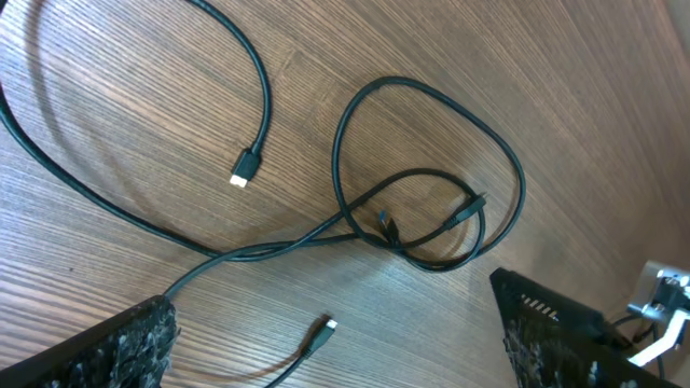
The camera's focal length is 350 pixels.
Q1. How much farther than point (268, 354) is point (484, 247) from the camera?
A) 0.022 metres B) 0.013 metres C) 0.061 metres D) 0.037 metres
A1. C)

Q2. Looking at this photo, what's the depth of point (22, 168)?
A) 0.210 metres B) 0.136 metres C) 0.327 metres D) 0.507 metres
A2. A)

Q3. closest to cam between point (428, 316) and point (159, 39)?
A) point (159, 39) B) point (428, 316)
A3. A)

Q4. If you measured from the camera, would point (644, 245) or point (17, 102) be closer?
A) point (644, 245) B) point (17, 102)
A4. B)

